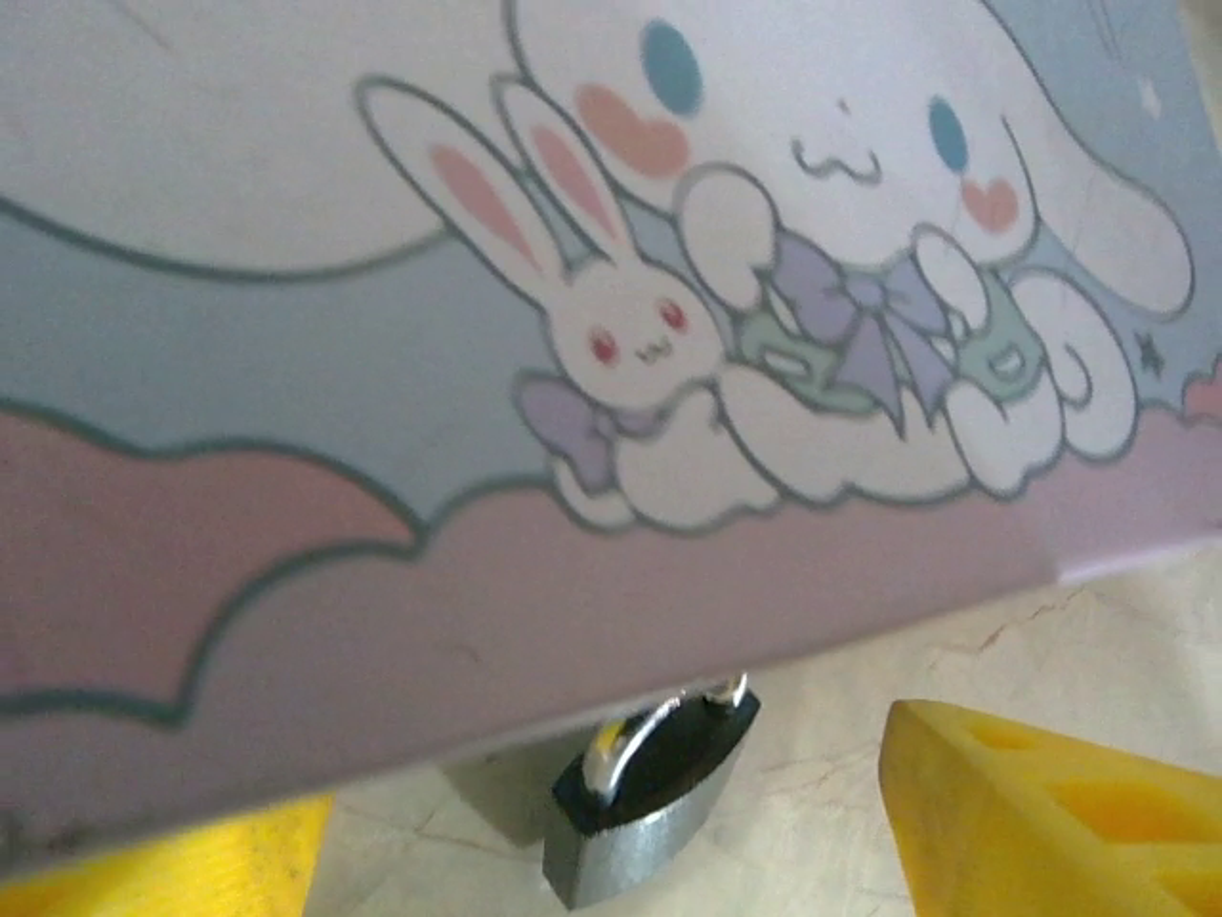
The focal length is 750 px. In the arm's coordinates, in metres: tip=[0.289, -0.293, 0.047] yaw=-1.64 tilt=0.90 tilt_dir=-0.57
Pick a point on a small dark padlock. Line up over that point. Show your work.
Small dark padlock: pixel (652, 791)
Spot straight below the gripper: (578, 742)
Gap right in the image ≈ 0.013 m
Gap up in the image ≈ -0.007 m
Image right, in the arm's axes = (cos(yaw), sin(yaw)) = (cos(-1.64), sin(-1.64)) = (-0.069, -0.998)
Image up, in the arm's axes = (-sin(yaw), cos(yaw)) = (0.998, -0.069)
Move = gap right × image right + gap up × image up = 0.013 × (-0.069, -0.998) + (-0.007) × (0.998, -0.069) = (-0.008, -0.012) m
Target = tip + move = (0.289, -0.293) + (-0.008, -0.012) = (0.281, -0.305) m
Length of the move = √((-0.008)² + (-0.012)²) = 0.014 m
Lined up before the move (within 0.02 m)? 0.014 < 0.02, so yes
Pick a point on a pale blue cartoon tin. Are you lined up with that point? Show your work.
Pale blue cartoon tin: pixel (573, 289)
Spot straight below the gripper: (578, 742)
Gap right in the image ≈ -0.031 m
Gap up in the image ≈ 0.030 m
Image right, in the arm's axes = (cos(yaw), sin(yaw)) = (cos(-1.64), sin(-1.64)) = (-0.069, -0.998)
Image up, in the arm's axes = (-sin(yaw), cos(yaw)) = (0.998, -0.069)
Move = gap right × image right + gap up × image up = -0.031 × (-0.069, -0.998) + 0.030 × (0.998, -0.069) = (0.032, 0.029) m
Target = tip + move = (0.289, -0.293) + (0.032, 0.029) = (0.321, -0.264) m
Length of the move = √(0.032² + 0.029²) = 0.043 m
Lined up (within 0.02 m)? 0.043 ≥ 0.02, so no
